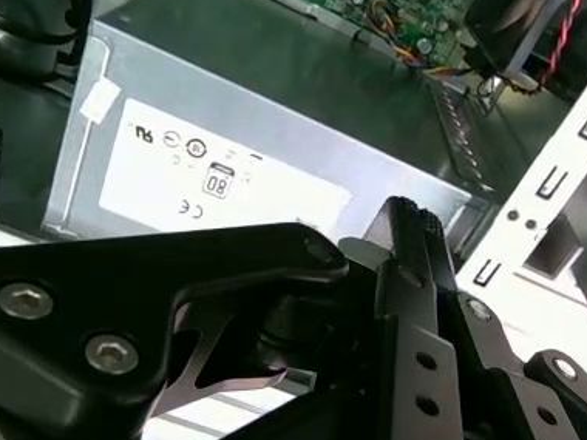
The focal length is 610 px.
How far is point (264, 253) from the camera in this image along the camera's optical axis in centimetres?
10.6

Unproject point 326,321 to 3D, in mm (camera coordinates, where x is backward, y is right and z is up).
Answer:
(-109, 6, -18)

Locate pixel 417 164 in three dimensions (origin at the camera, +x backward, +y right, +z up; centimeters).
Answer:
(-20.8, 4.3, 1.9)

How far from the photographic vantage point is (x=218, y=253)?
0.102 metres

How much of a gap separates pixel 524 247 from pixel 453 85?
15.6 centimetres

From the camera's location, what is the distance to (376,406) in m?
0.079

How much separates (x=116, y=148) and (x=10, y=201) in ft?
0.208

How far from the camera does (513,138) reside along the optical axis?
0.825 ft

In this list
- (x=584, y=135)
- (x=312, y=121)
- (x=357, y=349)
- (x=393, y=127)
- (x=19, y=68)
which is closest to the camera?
(x=357, y=349)

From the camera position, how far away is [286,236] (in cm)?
11.4

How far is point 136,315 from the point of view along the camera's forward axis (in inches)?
3.24

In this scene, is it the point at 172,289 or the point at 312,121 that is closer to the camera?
the point at 172,289

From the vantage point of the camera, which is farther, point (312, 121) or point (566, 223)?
point (566, 223)

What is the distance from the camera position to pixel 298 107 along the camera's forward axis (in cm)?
20.4

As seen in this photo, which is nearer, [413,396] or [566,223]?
[413,396]

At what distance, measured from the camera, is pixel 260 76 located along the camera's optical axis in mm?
213

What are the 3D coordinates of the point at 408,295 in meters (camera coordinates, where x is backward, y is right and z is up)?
(-0.112, 0.021, -0.014)

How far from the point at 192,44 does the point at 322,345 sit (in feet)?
0.445

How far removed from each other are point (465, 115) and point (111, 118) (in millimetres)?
170

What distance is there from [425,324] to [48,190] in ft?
0.695

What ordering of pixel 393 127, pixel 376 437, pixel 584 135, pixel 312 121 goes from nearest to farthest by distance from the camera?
pixel 376 437, pixel 584 135, pixel 312 121, pixel 393 127

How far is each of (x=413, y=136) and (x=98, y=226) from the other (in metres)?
0.119

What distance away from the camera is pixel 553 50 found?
17.8 cm
